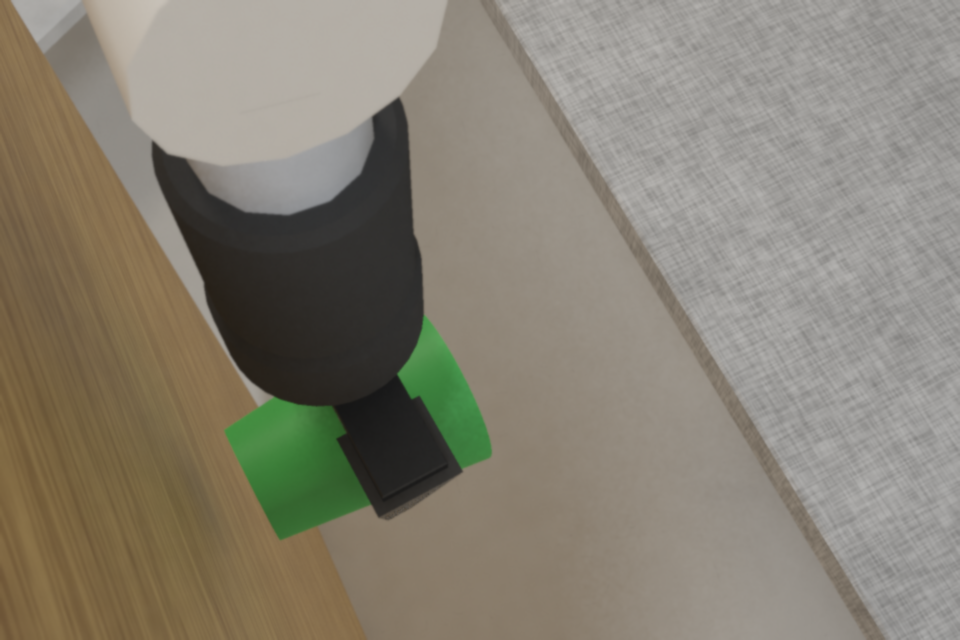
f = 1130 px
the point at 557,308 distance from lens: 149 centimetres
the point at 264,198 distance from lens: 26 centimetres
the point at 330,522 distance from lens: 138 centimetres
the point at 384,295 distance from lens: 31 centimetres
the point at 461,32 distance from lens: 166 centimetres
